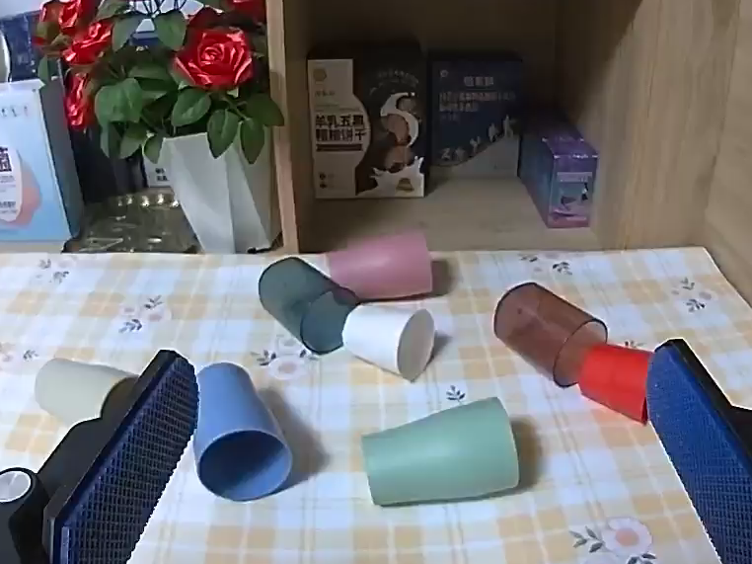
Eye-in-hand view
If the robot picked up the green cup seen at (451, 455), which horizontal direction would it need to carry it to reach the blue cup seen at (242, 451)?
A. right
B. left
B
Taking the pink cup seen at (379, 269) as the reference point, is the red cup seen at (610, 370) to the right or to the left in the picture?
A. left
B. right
B
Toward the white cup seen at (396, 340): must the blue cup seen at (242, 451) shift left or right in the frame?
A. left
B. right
B
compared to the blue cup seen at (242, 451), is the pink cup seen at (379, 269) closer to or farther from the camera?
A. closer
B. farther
B
